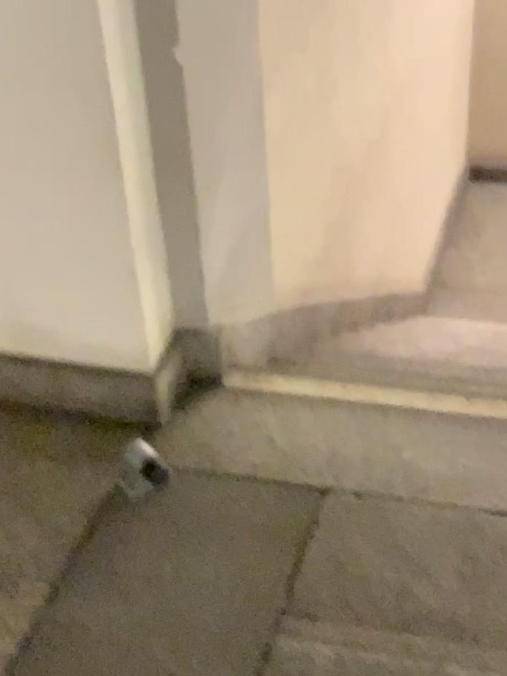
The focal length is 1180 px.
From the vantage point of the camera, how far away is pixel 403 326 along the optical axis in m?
3.57

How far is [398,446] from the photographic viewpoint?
2.08m

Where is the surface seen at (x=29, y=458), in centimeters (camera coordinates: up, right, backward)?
(-22, -41, -214)

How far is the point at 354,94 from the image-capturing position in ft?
11.6

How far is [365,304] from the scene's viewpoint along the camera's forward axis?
3.85 meters

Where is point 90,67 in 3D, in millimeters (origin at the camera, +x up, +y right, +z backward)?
(412, -249, -1816)

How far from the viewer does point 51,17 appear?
179cm

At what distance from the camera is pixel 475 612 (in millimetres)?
1753

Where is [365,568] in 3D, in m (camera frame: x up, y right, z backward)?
(-0.36, 0.18, -1.85)

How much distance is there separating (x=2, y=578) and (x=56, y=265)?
1.78 feet

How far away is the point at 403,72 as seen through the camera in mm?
4296

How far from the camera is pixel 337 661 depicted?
5.54ft

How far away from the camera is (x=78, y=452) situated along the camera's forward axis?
215cm

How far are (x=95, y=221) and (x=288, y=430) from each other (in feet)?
1.71

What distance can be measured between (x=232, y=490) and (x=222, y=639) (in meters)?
0.34
